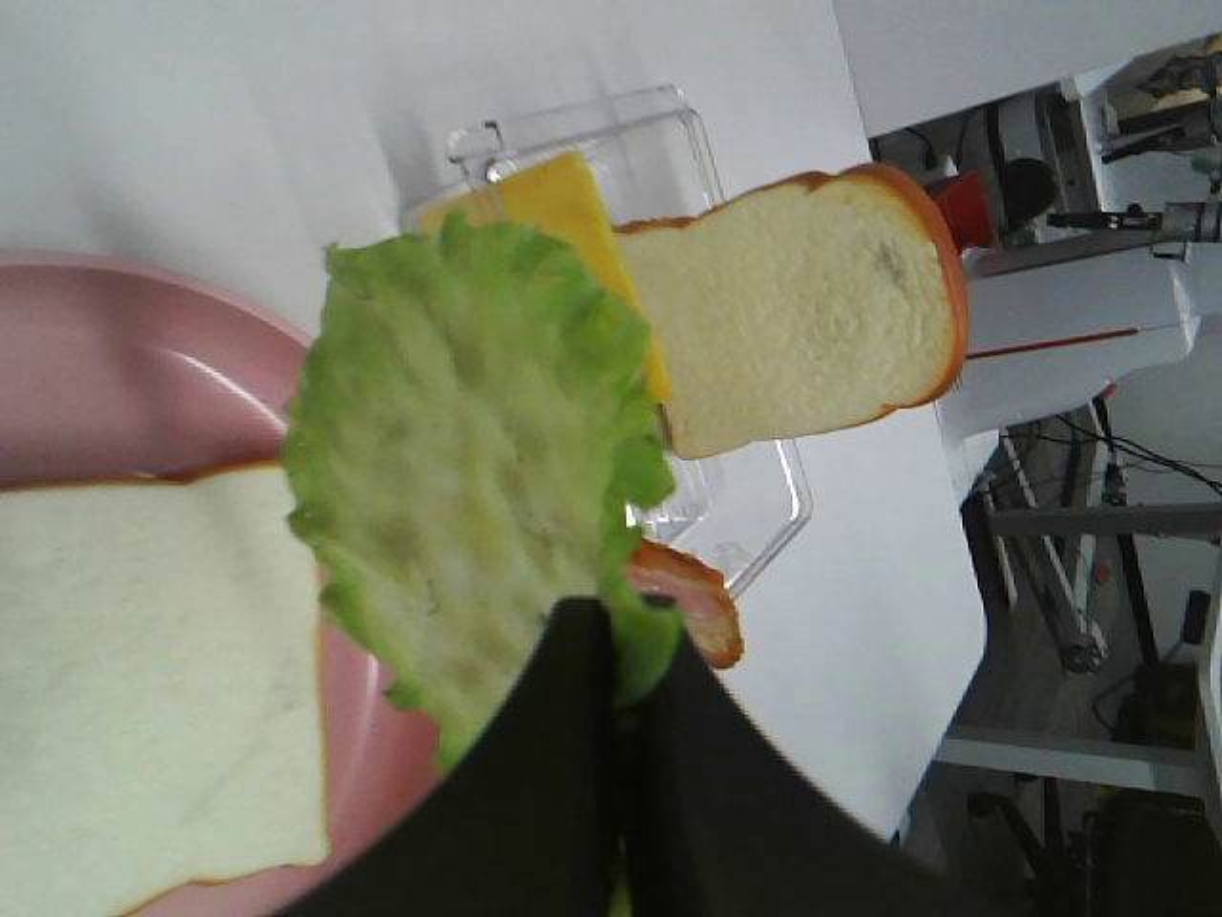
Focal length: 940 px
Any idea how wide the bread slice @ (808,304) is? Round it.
A grasp on the bread slice @ (808,304) requires a jaw opening of about 12 cm.
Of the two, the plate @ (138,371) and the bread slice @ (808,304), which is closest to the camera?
Of the plate @ (138,371) and the bread slice @ (808,304), the lower depth value goes to the plate.
